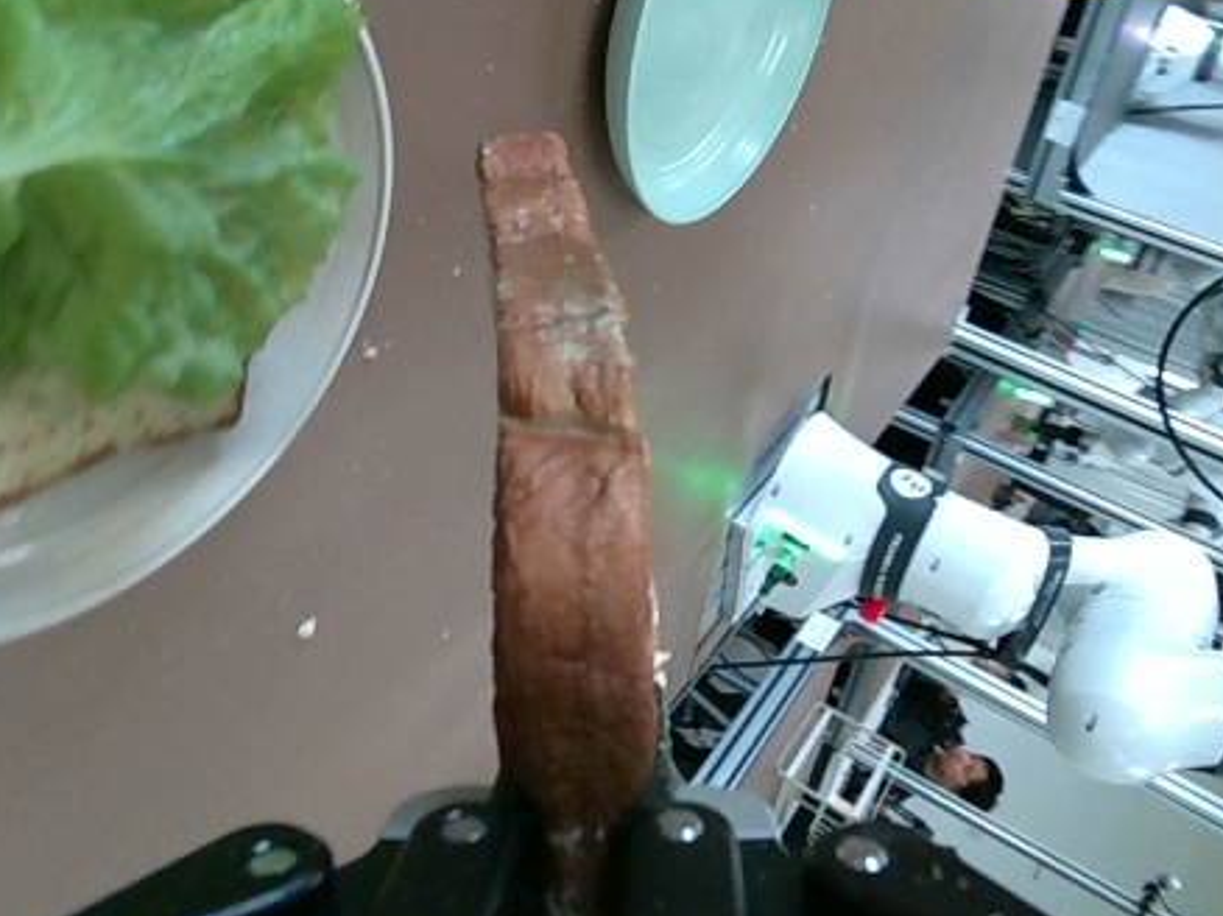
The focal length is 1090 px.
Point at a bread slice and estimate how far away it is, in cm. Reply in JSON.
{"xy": [576, 699], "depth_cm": 11.6}
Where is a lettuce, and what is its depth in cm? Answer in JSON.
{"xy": [90, 146], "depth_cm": 22.9}
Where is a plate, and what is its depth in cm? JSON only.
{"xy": [719, 20], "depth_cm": 53.2}
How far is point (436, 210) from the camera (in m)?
0.41
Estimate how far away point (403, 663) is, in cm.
52.7
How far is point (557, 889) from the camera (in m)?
0.12
